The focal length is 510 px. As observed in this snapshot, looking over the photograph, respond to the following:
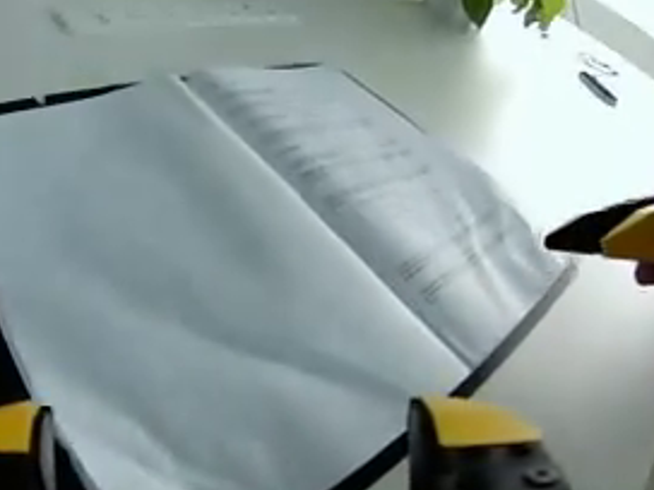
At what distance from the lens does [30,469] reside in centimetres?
7.4

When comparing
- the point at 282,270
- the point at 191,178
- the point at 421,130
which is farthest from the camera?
the point at 421,130

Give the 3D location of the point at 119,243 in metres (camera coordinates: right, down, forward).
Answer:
(-0.105, 0.001, 0.243)

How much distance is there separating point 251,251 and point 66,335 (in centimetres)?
10.8

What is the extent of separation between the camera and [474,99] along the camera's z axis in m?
0.58

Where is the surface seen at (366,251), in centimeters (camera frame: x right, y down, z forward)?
(2.3, 0.4, 29.7)

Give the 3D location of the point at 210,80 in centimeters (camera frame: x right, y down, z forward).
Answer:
(-8.9, -12.8, 37.3)

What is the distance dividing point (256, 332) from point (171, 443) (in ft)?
0.23

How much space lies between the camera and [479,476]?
80mm

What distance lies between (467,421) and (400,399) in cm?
13.8

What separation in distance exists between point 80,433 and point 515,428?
156 mm

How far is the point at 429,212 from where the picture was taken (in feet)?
1.14

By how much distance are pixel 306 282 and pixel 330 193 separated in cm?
7.8

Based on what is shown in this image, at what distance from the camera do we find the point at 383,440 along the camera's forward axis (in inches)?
8.50

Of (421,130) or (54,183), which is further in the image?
(421,130)

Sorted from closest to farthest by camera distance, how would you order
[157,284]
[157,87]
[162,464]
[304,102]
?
[162,464], [157,284], [157,87], [304,102]

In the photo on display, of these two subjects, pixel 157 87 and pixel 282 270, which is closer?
pixel 282 270

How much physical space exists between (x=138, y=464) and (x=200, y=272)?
10.5 centimetres

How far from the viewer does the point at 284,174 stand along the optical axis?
32.0cm

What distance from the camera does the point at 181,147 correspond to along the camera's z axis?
0.31m

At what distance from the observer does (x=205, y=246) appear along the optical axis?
0.858 ft

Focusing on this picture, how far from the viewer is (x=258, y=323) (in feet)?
0.78

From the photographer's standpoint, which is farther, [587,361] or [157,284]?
[587,361]
